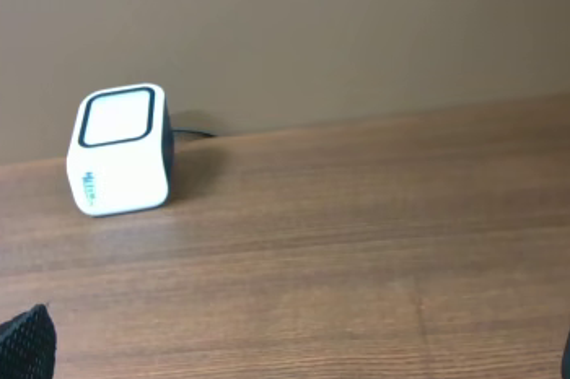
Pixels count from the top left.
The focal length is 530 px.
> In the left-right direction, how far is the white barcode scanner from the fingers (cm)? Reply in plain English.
Roughly 17.6 centimetres to the left.
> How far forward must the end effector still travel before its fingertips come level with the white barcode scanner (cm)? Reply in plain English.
Estimated 36.8 centimetres.
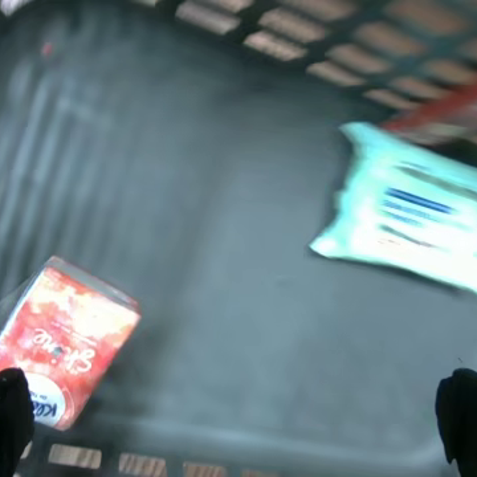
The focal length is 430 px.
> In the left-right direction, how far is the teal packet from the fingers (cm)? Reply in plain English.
Roughly 10.8 centimetres to the right.
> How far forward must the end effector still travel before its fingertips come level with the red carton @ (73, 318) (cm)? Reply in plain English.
Estimated 9.7 centimetres.
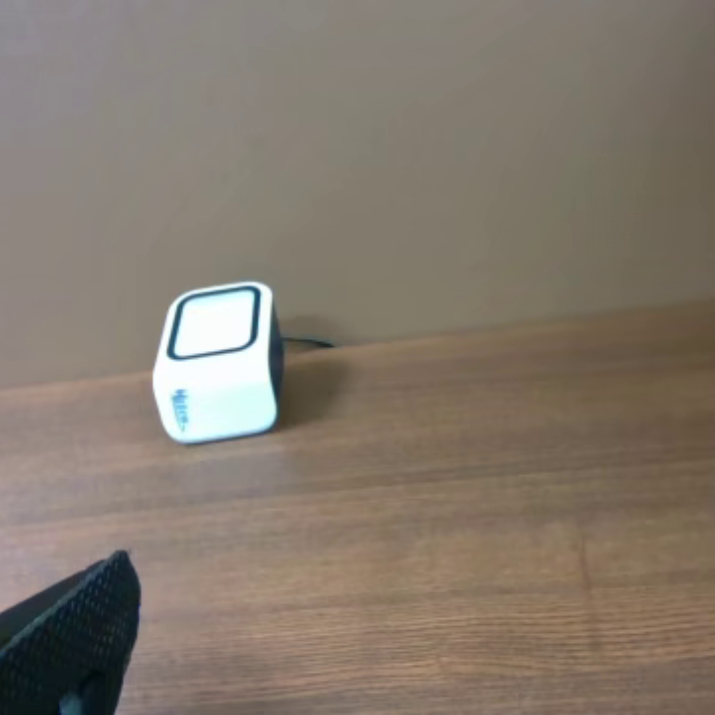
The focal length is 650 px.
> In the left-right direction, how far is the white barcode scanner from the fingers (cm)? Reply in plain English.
Roughly 17.6 centimetres to the left.
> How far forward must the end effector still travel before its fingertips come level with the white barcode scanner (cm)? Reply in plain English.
Estimated 36.7 centimetres.
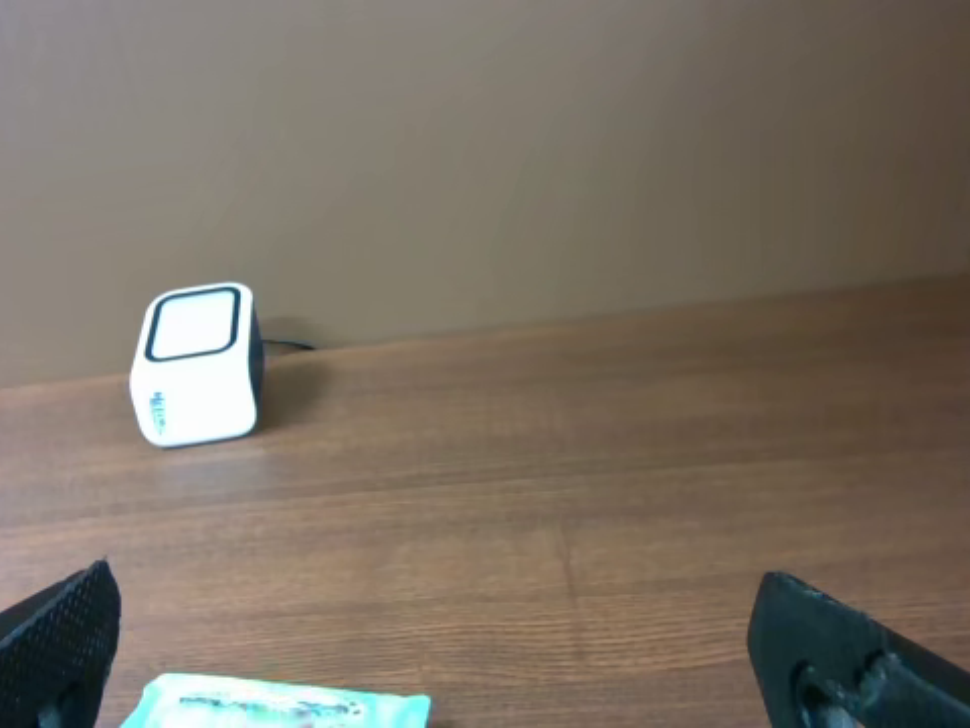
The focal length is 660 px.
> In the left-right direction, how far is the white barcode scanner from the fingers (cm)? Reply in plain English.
Roughly 17.9 centimetres to the left.
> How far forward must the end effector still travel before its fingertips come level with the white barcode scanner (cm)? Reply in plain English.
Estimated 38.0 centimetres.
